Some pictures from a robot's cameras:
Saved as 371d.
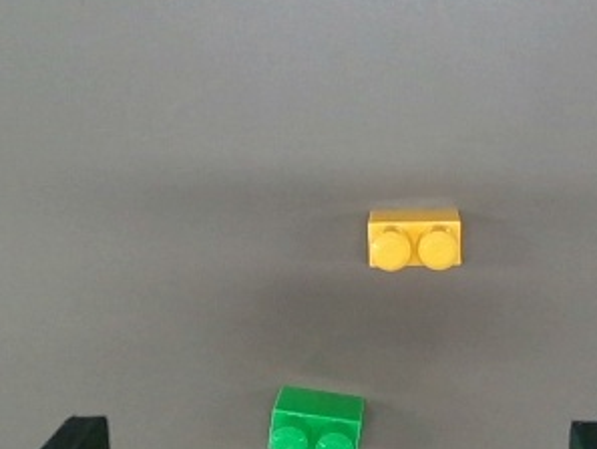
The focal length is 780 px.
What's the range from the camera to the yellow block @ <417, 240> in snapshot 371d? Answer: Roughly 523 millimeters from the viewpoint.
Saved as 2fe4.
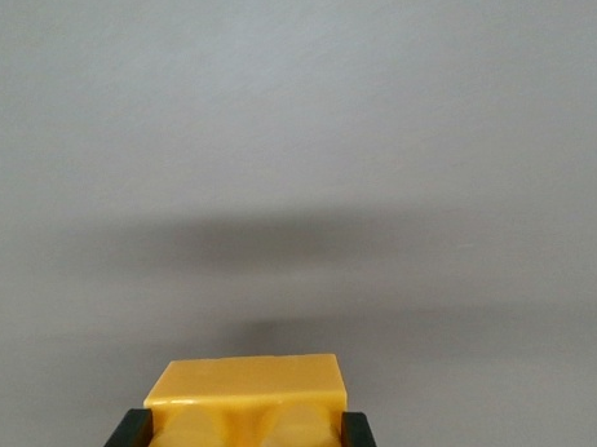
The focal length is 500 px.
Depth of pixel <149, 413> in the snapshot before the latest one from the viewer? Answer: 613 millimeters.
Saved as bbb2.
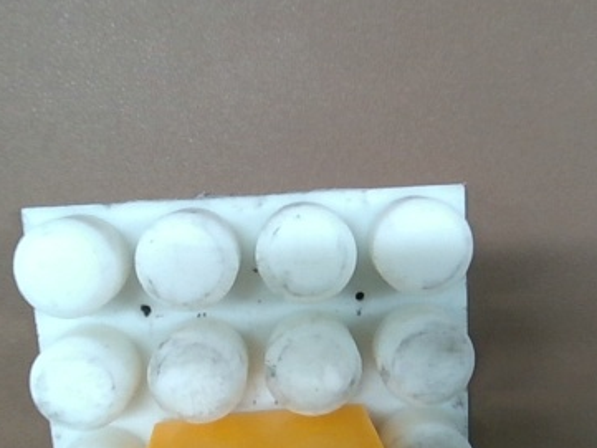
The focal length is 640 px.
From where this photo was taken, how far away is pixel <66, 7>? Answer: Depth: 186 millimeters.
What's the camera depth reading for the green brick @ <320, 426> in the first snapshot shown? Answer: Its depth is about 551 millimeters.
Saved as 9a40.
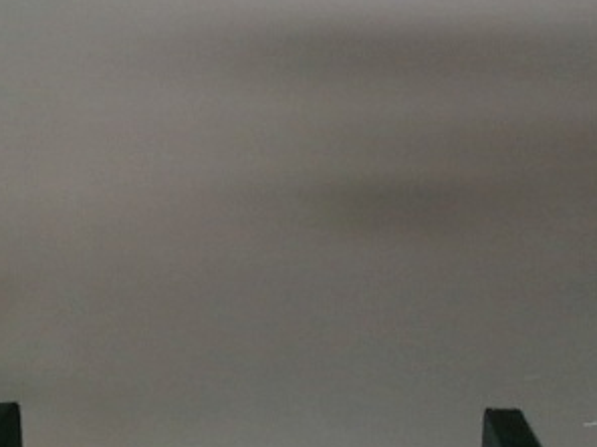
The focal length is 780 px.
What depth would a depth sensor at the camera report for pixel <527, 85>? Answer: Pixel <527, 85> sits about 437 millimeters away.
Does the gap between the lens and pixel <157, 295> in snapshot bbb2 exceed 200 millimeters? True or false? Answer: false
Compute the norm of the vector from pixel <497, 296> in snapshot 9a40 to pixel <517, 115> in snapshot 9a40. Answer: ~117 millimeters
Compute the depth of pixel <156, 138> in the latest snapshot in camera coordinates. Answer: Close to 466 millimeters.
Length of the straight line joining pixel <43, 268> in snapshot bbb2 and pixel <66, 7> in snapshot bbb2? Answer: Close to 74 millimeters.
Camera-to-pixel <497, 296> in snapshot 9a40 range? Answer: Around 492 millimeters.
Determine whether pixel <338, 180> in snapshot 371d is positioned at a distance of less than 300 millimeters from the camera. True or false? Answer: false
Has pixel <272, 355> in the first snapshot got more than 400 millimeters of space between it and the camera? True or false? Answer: true
